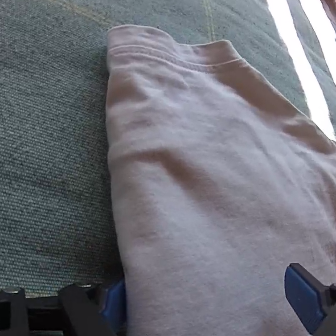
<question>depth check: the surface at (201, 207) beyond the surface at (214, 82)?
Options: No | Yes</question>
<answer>No</answer>
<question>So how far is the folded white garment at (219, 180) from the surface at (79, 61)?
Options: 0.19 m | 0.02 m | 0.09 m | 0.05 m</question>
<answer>0.09 m</answer>
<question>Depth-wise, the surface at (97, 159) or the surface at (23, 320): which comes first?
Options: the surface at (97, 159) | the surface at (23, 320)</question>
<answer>the surface at (23, 320)</answer>
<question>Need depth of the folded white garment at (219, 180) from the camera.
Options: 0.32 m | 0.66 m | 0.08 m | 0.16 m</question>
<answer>0.16 m</answer>
